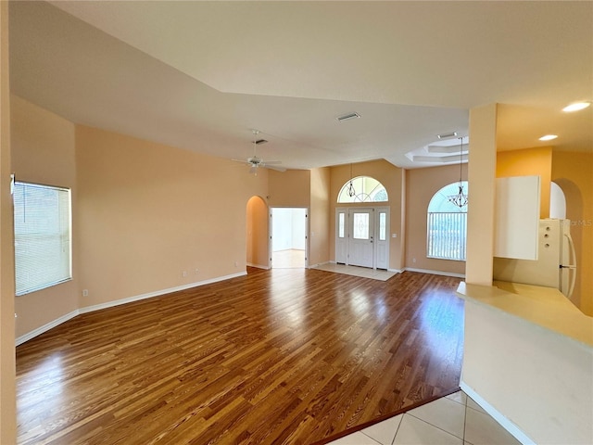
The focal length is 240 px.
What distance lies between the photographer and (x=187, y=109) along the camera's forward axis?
3.23 m

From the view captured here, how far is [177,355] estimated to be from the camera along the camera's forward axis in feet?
9.52

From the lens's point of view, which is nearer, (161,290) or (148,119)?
(148,119)

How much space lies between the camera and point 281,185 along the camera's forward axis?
7.77m

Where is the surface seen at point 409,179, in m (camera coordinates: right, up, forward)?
(3.62, 1.39, 7.57)

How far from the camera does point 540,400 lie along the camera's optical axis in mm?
1687

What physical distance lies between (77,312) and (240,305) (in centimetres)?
270

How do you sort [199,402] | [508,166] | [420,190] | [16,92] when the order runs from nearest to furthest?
[199,402] < [16,92] < [508,166] < [420,190]

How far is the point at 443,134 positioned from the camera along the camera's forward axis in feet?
13.4

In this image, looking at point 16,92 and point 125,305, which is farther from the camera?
point 125,305

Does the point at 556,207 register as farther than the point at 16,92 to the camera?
Yes

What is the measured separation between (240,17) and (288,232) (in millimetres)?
11102

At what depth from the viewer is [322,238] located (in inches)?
335

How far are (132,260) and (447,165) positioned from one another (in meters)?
8.30

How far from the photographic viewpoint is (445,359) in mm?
2869

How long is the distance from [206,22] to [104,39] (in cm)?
119

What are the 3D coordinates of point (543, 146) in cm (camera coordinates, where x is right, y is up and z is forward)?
(400, 124, 381)

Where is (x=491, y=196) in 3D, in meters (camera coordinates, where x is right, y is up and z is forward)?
(1.90, 0.26, 2.29)

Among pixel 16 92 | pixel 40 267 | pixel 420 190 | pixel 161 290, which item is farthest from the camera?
pixel 420 190

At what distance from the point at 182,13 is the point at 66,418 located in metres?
3.16

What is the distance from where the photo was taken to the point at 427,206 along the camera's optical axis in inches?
286

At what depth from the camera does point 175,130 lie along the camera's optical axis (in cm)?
408

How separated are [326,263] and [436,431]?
22.1ft
